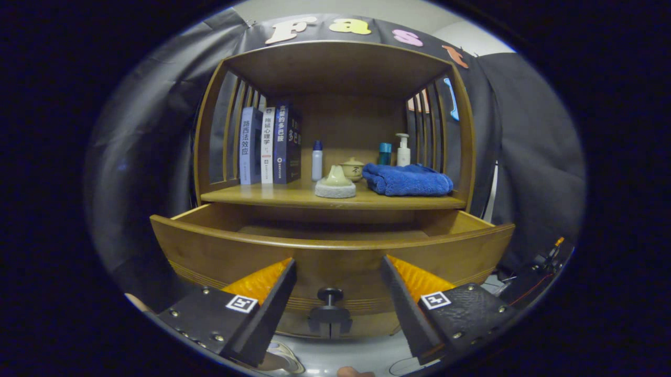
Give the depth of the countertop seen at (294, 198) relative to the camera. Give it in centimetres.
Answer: 28.6 cm.
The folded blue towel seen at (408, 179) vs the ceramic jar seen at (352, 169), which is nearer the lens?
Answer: The folded blue towel.
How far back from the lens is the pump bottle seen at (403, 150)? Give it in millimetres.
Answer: 511 mm.
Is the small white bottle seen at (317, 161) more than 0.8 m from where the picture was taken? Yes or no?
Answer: No.
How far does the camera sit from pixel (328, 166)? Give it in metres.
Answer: 0.605 m.
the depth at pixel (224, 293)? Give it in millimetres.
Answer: 64 mm.
